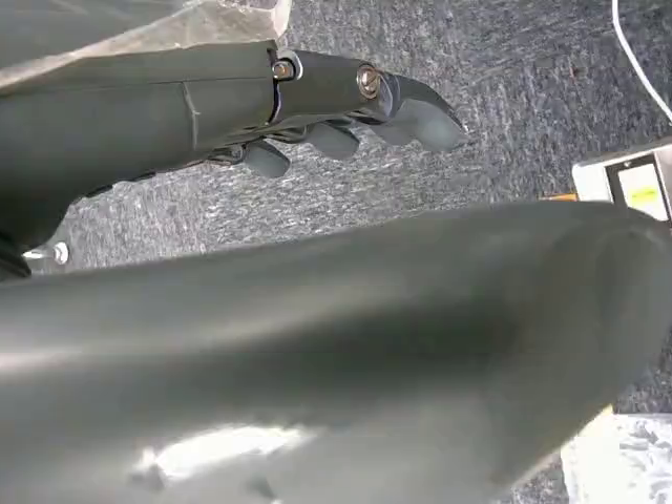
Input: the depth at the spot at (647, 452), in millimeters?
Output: Looks like 531mm.
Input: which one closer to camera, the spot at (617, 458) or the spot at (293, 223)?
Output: Closer: the spot at (617, 458)
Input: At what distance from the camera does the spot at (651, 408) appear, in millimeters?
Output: Approximately 529mm.
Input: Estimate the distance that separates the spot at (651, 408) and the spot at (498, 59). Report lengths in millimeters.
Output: Around 472mm.
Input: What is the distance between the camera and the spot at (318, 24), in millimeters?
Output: Close to 703mm.
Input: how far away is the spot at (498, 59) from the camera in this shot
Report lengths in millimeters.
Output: Around 587mm.
